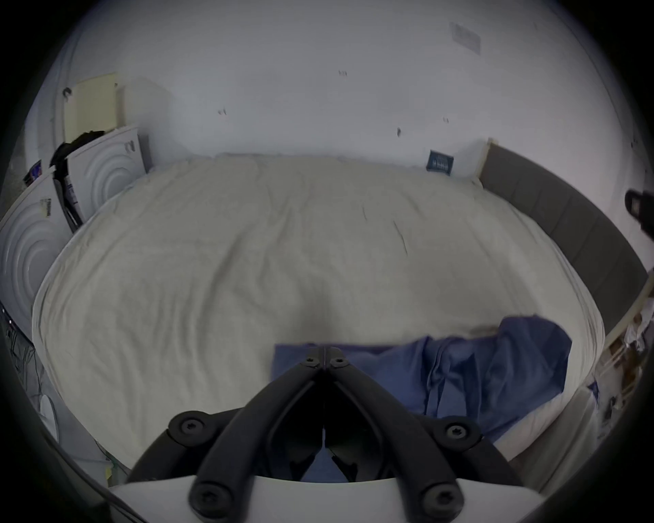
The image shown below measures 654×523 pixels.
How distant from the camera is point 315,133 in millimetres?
882

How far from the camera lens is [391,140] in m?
0.89

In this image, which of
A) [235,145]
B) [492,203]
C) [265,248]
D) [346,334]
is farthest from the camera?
[235,145]

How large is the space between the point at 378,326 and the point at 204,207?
1.456ft

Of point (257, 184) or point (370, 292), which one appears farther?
point (257, 184)

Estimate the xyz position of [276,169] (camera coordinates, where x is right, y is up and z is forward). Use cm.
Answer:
(-17.9, 33.1, 62.2)

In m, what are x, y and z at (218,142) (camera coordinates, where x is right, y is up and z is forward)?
(-0.630, 0.698, 0.872)

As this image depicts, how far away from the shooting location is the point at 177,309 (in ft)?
0.67

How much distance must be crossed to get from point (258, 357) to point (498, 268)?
0.49 metres

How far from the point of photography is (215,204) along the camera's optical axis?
1.313 feet

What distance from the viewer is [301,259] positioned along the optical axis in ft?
0.95

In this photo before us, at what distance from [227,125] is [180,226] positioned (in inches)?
34.45

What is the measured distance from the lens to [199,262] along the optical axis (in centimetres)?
26.6

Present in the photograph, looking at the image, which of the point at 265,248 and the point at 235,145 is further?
the point at 235,145

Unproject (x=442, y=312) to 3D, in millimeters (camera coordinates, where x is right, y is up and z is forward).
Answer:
(166, -73, 243)

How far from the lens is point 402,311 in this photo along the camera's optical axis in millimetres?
242

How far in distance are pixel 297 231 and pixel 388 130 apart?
92.0 centimetres

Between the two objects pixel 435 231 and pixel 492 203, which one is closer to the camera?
pixel 435 231

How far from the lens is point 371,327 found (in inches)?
8.72

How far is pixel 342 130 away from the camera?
87.1cm

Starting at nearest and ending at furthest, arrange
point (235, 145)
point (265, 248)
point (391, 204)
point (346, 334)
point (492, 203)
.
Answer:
point (346, 334) < point (265, 248) < point (391, 204) < point (492, 203) < point (235, 145)

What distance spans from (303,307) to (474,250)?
39.9 centimetres

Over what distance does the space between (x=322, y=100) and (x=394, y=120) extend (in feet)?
1.30
